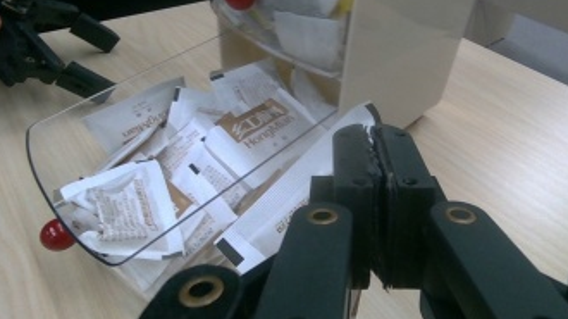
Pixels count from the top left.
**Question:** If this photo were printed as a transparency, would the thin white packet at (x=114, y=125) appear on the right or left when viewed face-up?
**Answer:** left

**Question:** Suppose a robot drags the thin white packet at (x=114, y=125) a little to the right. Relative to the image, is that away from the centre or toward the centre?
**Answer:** toward the centre

